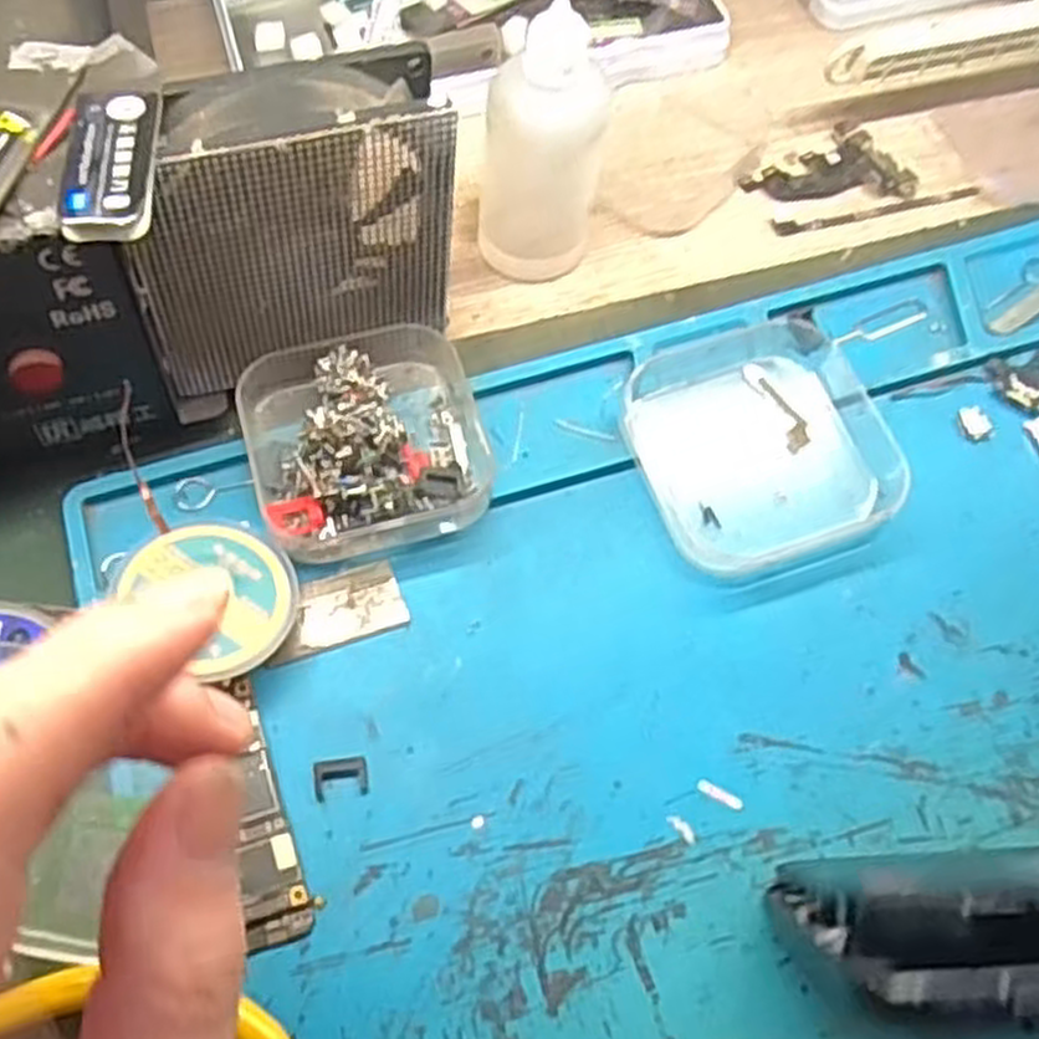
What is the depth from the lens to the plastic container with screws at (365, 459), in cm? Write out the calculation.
Edge pixels: (249, 471), (480, 415)
Real span parallel to the image plane ≈ 6.5 cm
Span in pixels = √((480 − 249)² + (471 − 415)²) = 238 px
Focal length ≈ 990 px
Distance = focal length × real span ÷ span in pixels = 990 × 6.5 ÷ 238 = 27.0 cm
